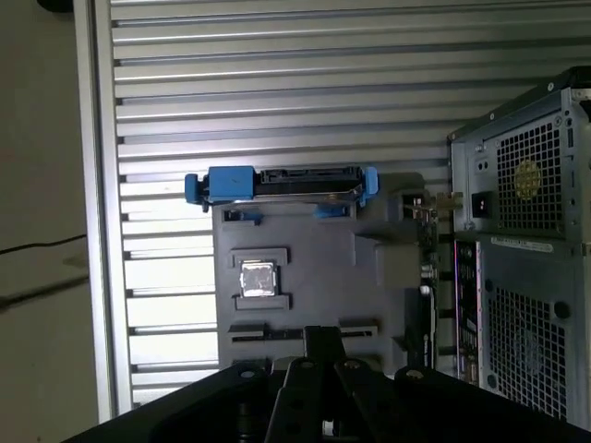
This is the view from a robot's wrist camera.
The depth of the CPU at pixel <259, 278> is 0.358 meters.
The depth of pixel <379, 53> is 0.374 meters.
The depth of pixel <524, 89> is 0.374 meters.
The depth of pixel <157, 42> is 0.374 meters.
The depth of pixel <486, 204> is 0.332 meters.
The depth of pixel <290, 186> is 0.222 meters.
Measured from the camera, pixel <447, 323> is 0.382 meters away.
